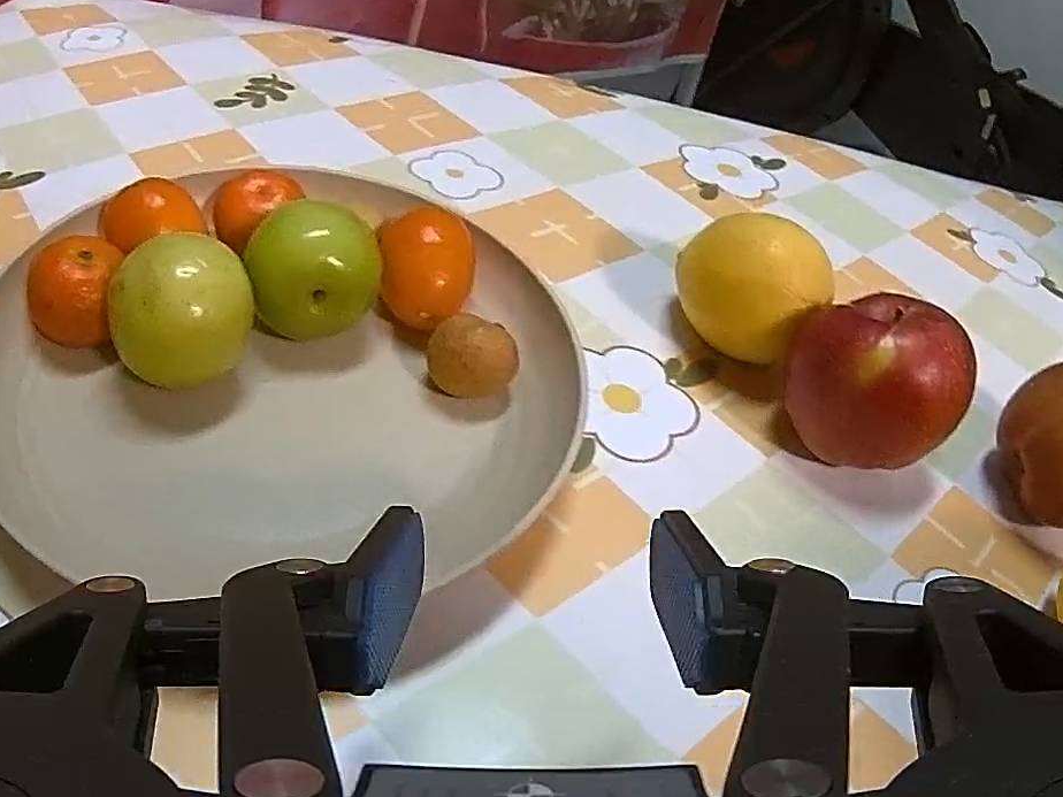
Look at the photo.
Which half of the frame is the worse place to drop a tool that must not touch the green fruit at (181, 303), left or right? Answer: left
Measuring how far the green fruit at (181, 303) is from the small brown fruit at (468, 350), with the tape's end hooked on the green fruit at (181, 303), which way does the tape run across the photo: right or left? Answer: right
Should a rope on the beige plate at (104, 469) be pulled leftwards to centre it in the frame? Answer: no
